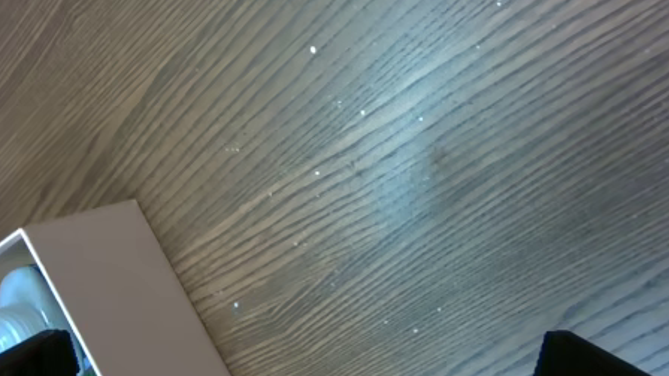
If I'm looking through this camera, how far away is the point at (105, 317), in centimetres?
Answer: 29.9 centimetres
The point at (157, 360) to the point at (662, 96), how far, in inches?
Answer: 13.4 inches
